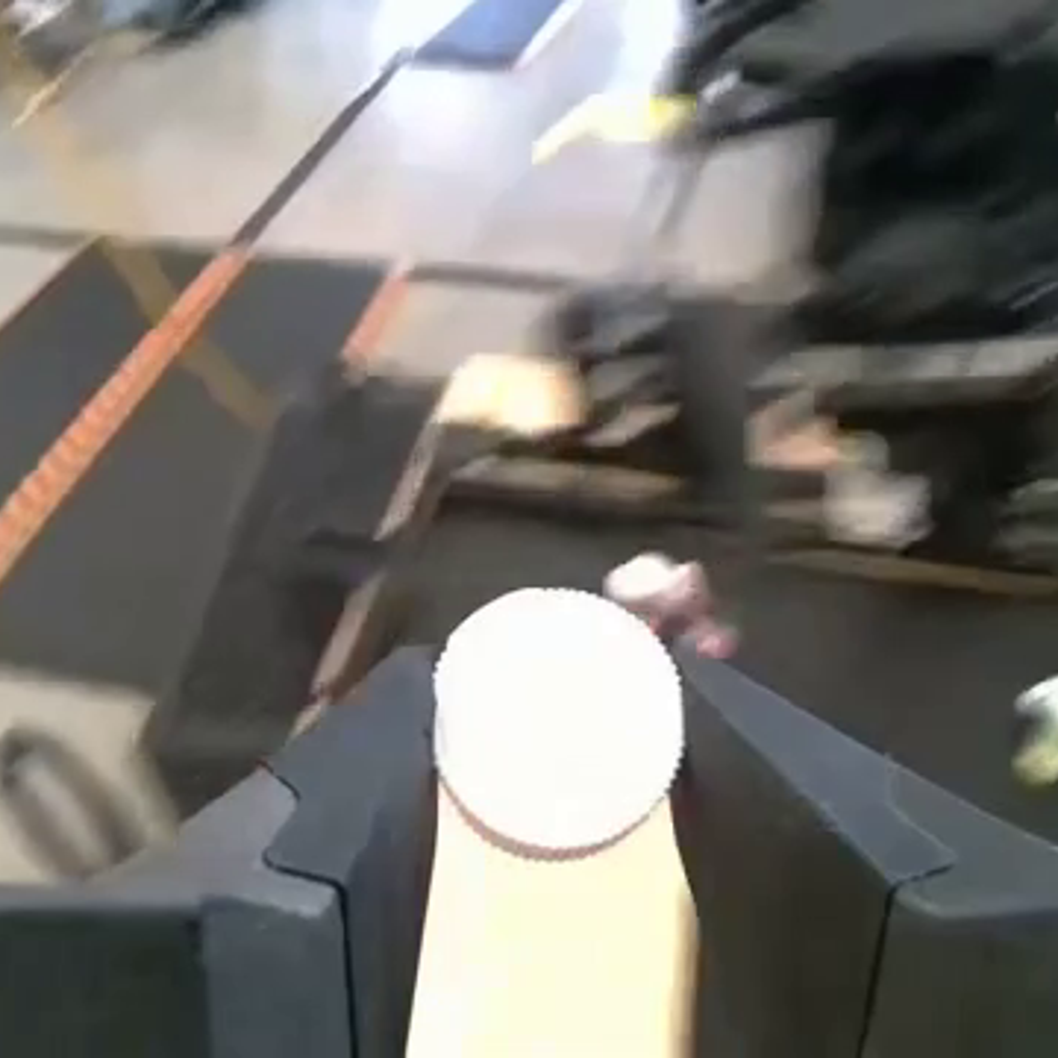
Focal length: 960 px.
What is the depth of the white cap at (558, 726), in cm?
9.3
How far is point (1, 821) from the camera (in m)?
1.487
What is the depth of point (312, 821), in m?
0.067
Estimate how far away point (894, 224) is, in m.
0.237
